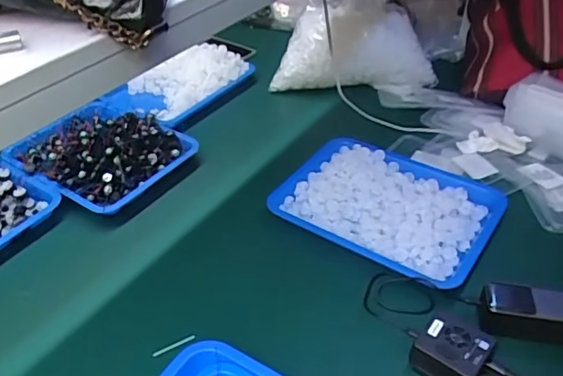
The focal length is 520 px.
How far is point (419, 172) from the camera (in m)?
0.828
